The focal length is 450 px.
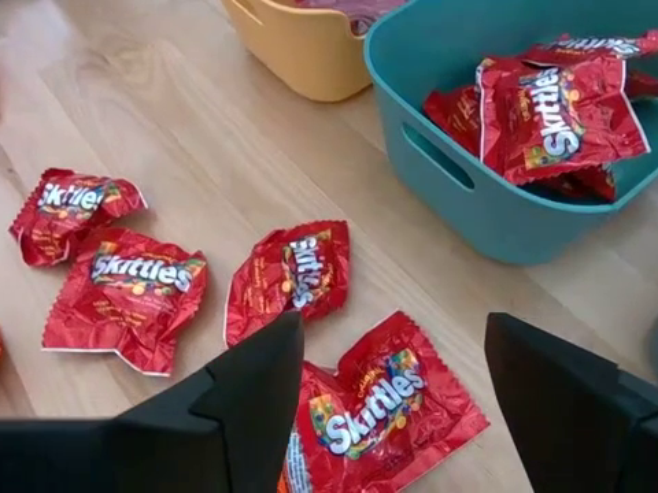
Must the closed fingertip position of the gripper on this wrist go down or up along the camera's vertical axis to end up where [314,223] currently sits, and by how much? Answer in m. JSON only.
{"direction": "up", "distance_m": 0.032}

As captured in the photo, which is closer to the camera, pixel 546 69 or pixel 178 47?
pixel 546 69

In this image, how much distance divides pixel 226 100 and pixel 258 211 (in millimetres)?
100

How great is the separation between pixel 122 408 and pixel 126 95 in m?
0.223

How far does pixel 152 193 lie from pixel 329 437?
186 mm

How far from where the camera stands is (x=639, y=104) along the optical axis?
0.887ft

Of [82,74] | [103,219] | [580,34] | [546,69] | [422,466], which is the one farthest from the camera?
[82,74]

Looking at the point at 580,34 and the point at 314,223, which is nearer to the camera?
the point at 314,223

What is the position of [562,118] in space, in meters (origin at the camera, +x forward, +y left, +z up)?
(0.204, -0.111, 0.061)

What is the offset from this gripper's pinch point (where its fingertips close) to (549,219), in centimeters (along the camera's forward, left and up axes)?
(6.3, -7.1, 3.0)

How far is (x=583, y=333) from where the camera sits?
215 millimetres

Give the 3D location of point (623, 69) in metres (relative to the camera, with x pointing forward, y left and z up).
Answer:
(0.207, -0.144, 0.087)

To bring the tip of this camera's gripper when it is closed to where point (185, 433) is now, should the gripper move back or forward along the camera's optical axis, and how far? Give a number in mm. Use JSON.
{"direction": "back", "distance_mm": 61}

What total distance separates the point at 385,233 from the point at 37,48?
32.3cm

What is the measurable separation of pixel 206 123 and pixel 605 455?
0.981 ft

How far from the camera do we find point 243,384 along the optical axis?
0.068 m

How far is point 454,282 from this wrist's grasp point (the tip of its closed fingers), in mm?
137

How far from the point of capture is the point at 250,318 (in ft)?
0.729

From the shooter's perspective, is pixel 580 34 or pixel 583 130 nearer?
pixel 583 130

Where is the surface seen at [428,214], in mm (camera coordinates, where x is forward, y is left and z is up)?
(257, -59, 19)

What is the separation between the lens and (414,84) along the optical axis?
0.260m

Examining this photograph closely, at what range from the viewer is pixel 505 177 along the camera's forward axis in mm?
211

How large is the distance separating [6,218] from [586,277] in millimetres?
343

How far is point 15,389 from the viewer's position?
230mm

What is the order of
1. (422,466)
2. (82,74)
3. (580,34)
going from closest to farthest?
1. (422,466)
2. (580,34)
3. (82,74)

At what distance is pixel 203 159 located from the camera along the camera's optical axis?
29.3 centimetres

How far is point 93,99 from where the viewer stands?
0.331 m
